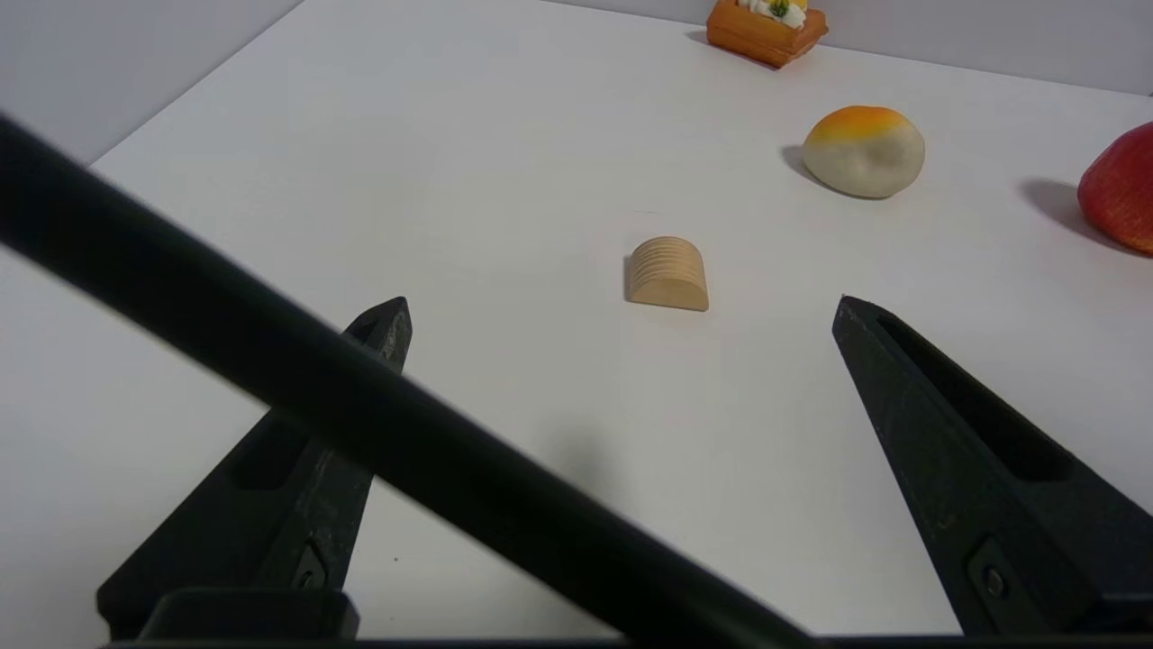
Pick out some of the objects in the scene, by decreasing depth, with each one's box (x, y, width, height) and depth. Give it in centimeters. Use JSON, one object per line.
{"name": "orange toy flower planter", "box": [706, 0, 123, 69], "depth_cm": 50.7}
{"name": "yellow and white toy bun", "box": [803, 105, 122, 93], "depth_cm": 34.1}
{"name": "red toy apple", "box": [1077, 122, 76, 133], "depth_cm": 33.8}
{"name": "wooden half-cylinder block", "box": [627, 236, 82, 75], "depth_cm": 25.8}

